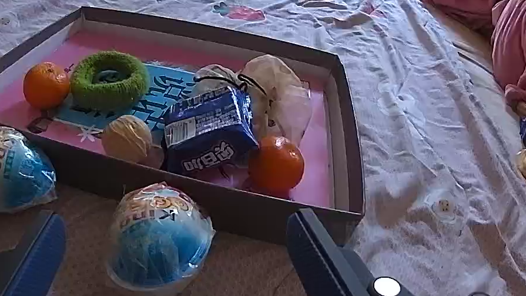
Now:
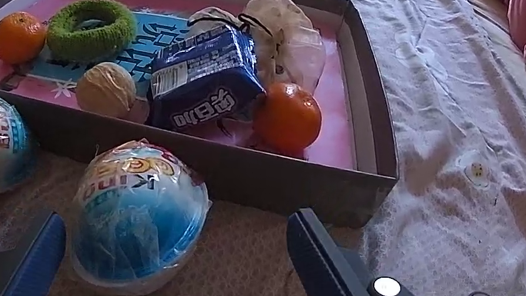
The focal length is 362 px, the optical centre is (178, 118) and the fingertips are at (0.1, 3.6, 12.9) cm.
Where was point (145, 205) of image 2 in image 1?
[168, 232]
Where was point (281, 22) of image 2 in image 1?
[274, 81]
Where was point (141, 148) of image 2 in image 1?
[162, 189]
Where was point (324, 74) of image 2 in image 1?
[309, 125]
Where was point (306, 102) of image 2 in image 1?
[292, 153]
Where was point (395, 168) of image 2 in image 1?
[363, 206]
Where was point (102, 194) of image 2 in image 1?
[136, 223]
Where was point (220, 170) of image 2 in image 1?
[221, 207]
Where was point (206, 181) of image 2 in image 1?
[211, 215]
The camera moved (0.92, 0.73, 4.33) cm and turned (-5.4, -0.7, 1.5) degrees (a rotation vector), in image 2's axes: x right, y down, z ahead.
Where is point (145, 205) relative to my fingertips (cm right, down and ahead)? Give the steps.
In image 1: (168, 232)
Lens distortion: small
Corrected for the turn = (168, 232) rotated by (5.4, 0.7, -1.5) degrees = (175, 196)
Parallax in x = 175 − 145 = 30 px
Pixels from centre = 175 − 178 = -3 px
Depth = (focal length × move right − pixels from centre × move ahead) / parallax = (362 × 0.92 − (-3) × 4.33) / 30 = (333.04 − (-12.99)) / 30 = 346.03 / 30 = 11.5 cm
Right of the camera = (x − centre x) × depth / focal length = (145 − 178) × 11.5 / 362 = -1.0 cm
Down from the camera = (y − centre y) × depth / focal length = (205 − 118) × 11.5 / 362 = 2.8 cm
From the fingertips = (right, down, depth) − fingertips = (-1.0, 2.8, 11.5) − (0.1, 3.6, 12.9) = (-1.1, -0.8, -1.4) cm
If I closed now, would that point be between the fingertips? maybe
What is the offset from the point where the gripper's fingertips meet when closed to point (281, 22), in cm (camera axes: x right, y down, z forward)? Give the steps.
In image 1: (274, 81)
Lens distortion: too large to triangulate
Estimated depth ≈ 22.4 cm
Right of the camera ≈ 6.7 cm
Down from the camera ≈ -6.3 cm
From the fingertips = (right, down, depth) − fingertips = (6.7, -6.3, 22.4) − (0.1, 3.6, 12.9) = (6.6, -9.9, 9.5) cm
If I closed now, would that point be between the fingertips? no
